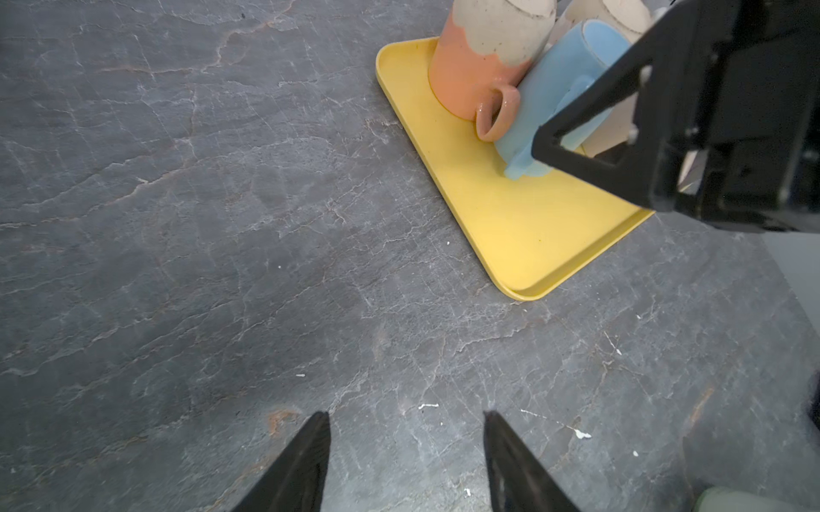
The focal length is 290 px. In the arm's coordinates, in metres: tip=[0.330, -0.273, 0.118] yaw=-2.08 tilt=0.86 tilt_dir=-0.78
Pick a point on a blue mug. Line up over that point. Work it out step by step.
Blue mug: pixel (558, 88)
Going straight down, the gripper lands at: (355, 399)
Gap right in the picture ≈ 0.139 m
Gap up in the picture ≈ 0.215 m
Picture right, in the arm's axes = (cos(yaw), sin(yaw)) = (cos(-2.08), sin(-2.08)) = (-0.487, -0.873)
Picture up, in the arm's axes = (-sin(yaw), cos(yaw)) = (0.873, -0.487)
Move = gap right × picture right + gap up × picture up = 0.139 × (-0.487, -0.873) + 0.215 × (0.873, -0.487) = (0.120, -0.226) m
Target = tip + move = (0.330, -0.273) + (0.120, -0.226) = (0.450, -0.499) m
Length of the move = √(0.120² + (-0.226)²) = 0.256 m
Lined up before moving (within 0.02 m)? 0.256 ≥ 0.02, so no
